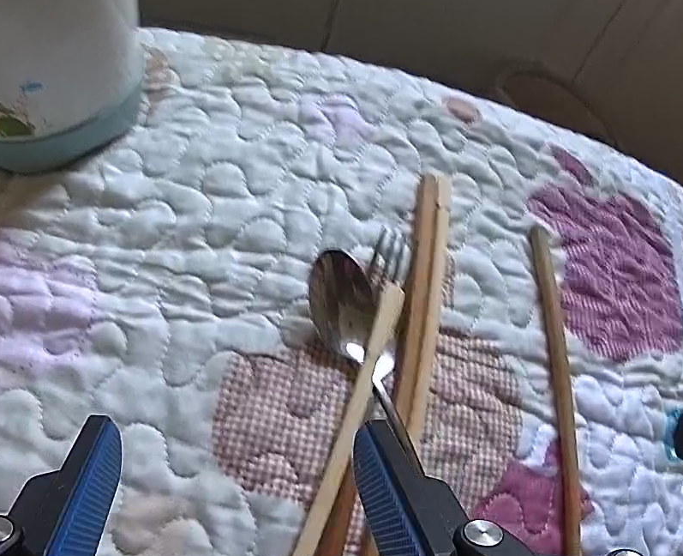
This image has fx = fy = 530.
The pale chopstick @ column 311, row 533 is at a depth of 17.0 cm.
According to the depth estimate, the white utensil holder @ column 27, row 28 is 15.5 cm from the camera.
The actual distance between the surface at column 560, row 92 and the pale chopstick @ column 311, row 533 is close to 93.0 cm.
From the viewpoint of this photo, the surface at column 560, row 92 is 88.0 cm away.
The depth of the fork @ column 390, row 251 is 24.0 cm.
